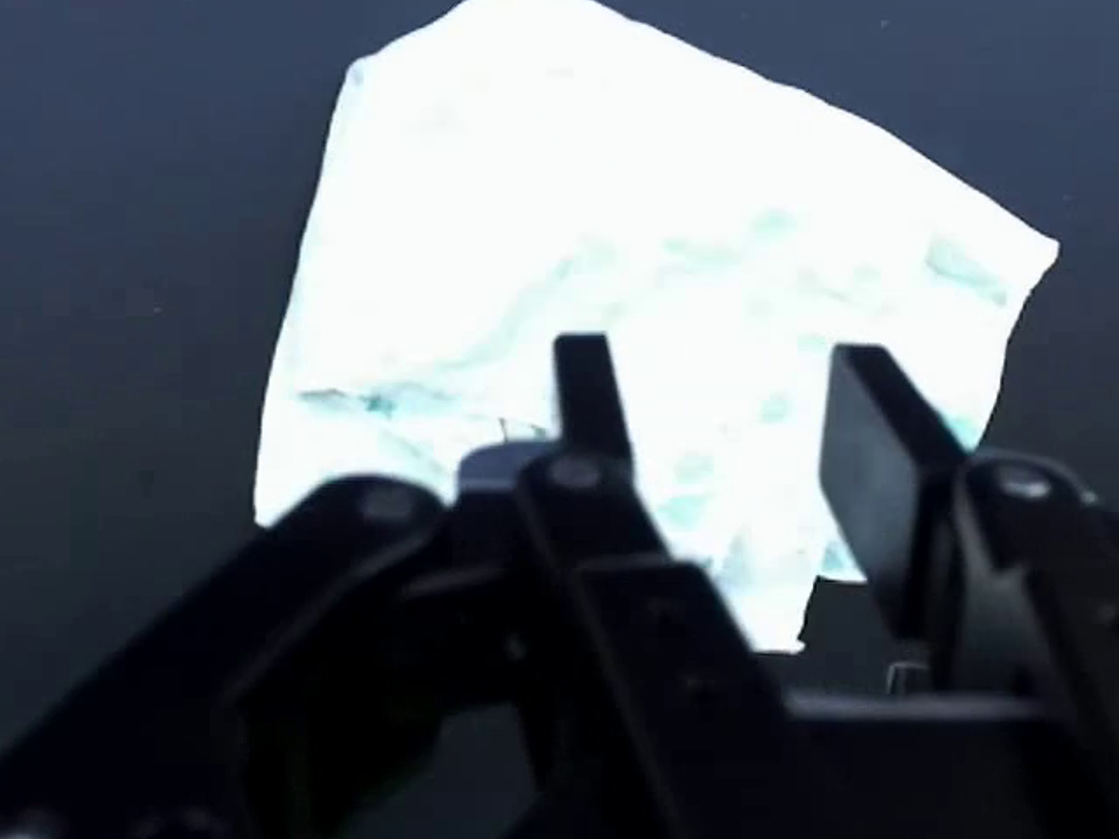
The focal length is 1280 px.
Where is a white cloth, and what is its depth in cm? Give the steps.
Position in the image: (579, 180)
Opposite edges: (308, 220), (996, 396)
Size in the image = √((996 - 308)² + (396 - 220)²) = 710 px
Physical size ≈ 22.7 cm
Distance = focal length × physical size / size in the image = 1280 × 22.7 / 710 = 40.9 cm
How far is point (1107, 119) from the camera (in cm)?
41.9
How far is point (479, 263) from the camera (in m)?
0.387
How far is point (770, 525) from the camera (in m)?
0.399
